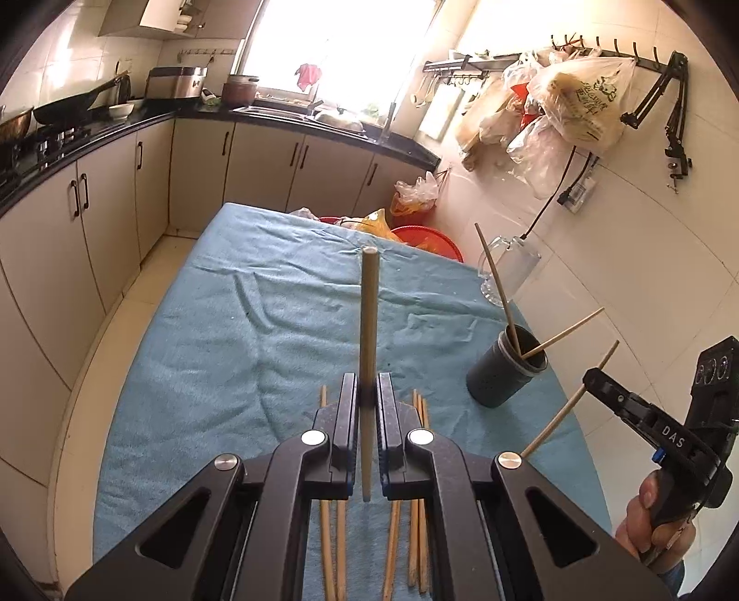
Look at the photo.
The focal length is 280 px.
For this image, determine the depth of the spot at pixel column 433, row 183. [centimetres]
121.1
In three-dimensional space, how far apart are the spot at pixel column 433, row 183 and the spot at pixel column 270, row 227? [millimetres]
966
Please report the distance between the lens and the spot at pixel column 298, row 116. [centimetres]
129.7
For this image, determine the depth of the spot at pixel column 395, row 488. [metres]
0.062
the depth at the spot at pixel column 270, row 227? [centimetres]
49.9
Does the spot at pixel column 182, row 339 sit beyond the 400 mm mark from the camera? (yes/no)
No.
